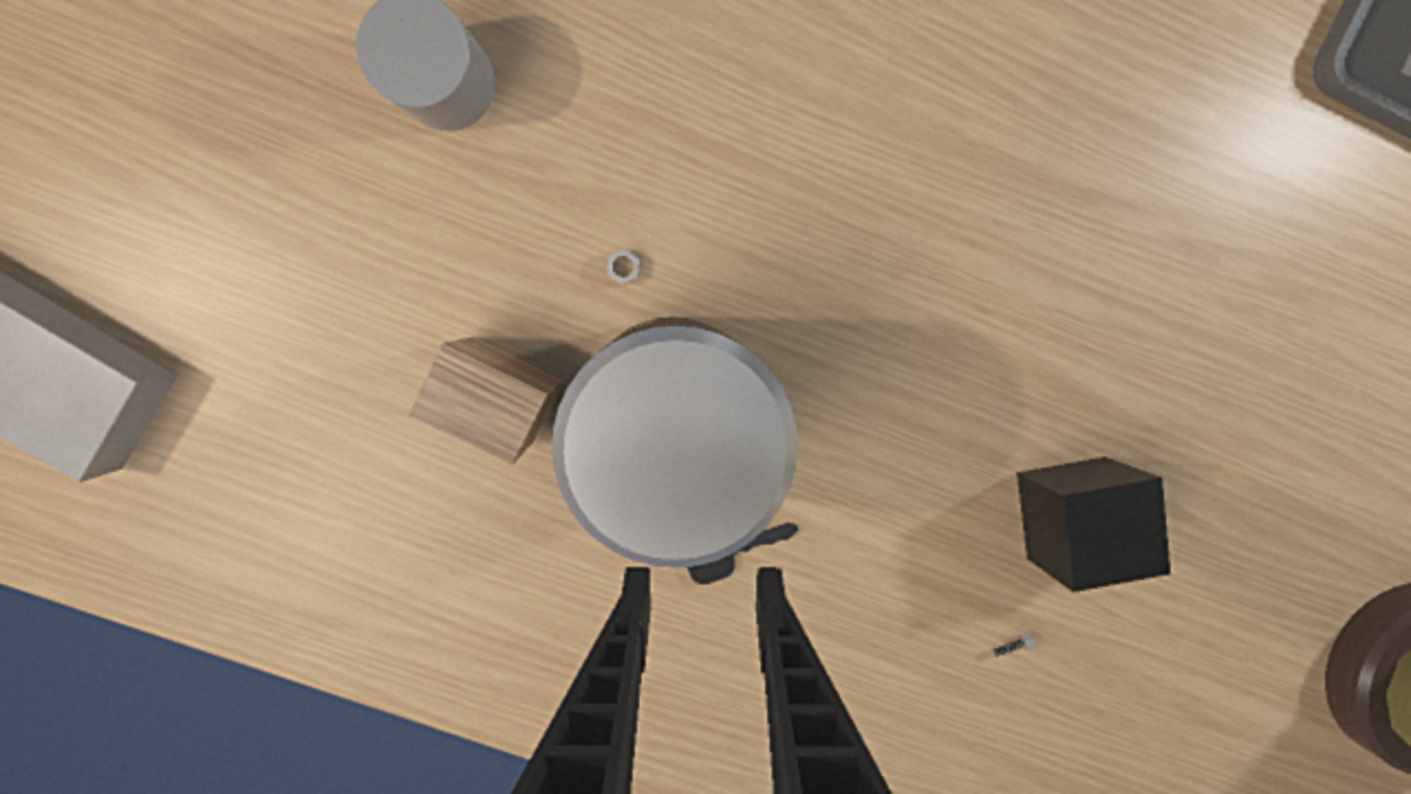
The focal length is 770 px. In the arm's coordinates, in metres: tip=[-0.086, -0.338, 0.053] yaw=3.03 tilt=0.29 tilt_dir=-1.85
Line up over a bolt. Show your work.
Bolt: pixel (1017, 645)
Going straight down, the gripper lands at: (694, 515)
Offset right in the picture ≈ 0.152 m
Offset up in the picture ≈ -0.094 m
Picture right, in the arm's axes = (cos(yaw), sin(yaw)) = (cos(3.03), sin(3.03)) = (-0.994, 0.111)
Picture up, in the arm's axes = (-sin(yaw), cos(yaw)) = (-0.111, -0.994)
Move = offset right × picture right + offset up × picture up = 0.152 × (-0.994, 0.111) + (-0.094) × (-0.111, -0.994) = (-0.141, 0.110) m
Goal = tip + move = (-0.086, -0.338) + (-0.141, 0.110) = (-0.227, -0.228) m
Distance to move = √((-0.141)² + 0.110²) = 0.179 m
Lined up to begin with (within 0.02 m)? 0.179 ≥ 0.02, so no
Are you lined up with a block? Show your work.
Block: pixel (486, 398)
Going straight down, the gripper lands at: (694, 515)
Offset right in the picture ≈ -0.076 m
Offset up in the picture ≈ 0.027 m
Picture right, in the arm's axes = (cos(yaw), sin(yaw)) = (cos(3.03), sin(3.03)) = (-0.994, 0.111)
Picture up, in the arm's axes = (-sin(yaw), cos(yaw)) = (-0.111, -0.994)
Move = offset right × picture right + offset up × picture up = -0.076 × (-0.994, 0.111) + 0.027 × (-0.111, -0.994) = (0.073, -0.035) m
Goal = tip + move = (-0.086, -0.338) + (0.073, -0.035) = (-0.013, -0.373) m
Distance to move = √(0.073² + (-0.035)²) = 0.081 m
Lined up (within 0.02 m)? 0.081 ≥ 0.02, so no
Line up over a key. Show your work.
Key: pixel (728, 565)
Going straight down, the gripper lands at: (694, 515)
Offset right in the picture ≈ 0.019 m
Offset up in the picture ≈ -0.054 m
Picture right, in the arm's axes = (cos(yaw), sin(yaw)) = (cos(3.03), sin(3.03)) = (-0.994, 0.111)
Picture up, in the arm's axes = (-sin(yaw), cos(yaw)) = (-0.111, -0.994)
Move = offset right × picture right + offset up × picture up = 0.019 × (-0.994, 0.111) + (-0.054) × (-0.111, -0.994) = (-0.013, 0.056) m
Goal = tip + move = (-0.086, -0.338) + (-0.013, 0.056) = (-0.099, -0.282) m
Distance to move = √((-0.013)² + 0.056²) = 0.057 m
Lined up to begin with (within 0.02 m)? 0.057 ≥ 0.02, so no
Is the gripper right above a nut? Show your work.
Nut: pixel (611, 263)
Going straight down, the gripper lands at: (694, 515)
Offset right in the picture ≈ -0.032 m
Offset up in the picture ≈ 0.078 m
Picture right, in the arm's axes = (cos(yaw), sin(yaw)) = (cos(3.03), sin(3.03)) = (-0.994, 0.111)
Picture up, in the arm's axes = (-sin(yaw), cos(yaw)) = (-0.111, -0.994)
Move = offset right × picture right + offset up × picture up = -0.032 × (-0.994, 0.111) + 0.078 × (-0.111, -0.994) = (0.023, -0.081) m
Goal = tip + move = (-0.086, -0.338) + (0.023, -0.081) = (-0.063, -0.419) m
Distance to move = √(0.023² + (-0.081)²) = 0.084 m
Lined up (within 0.02 m)? 0.084 ≥ 0.02, so no
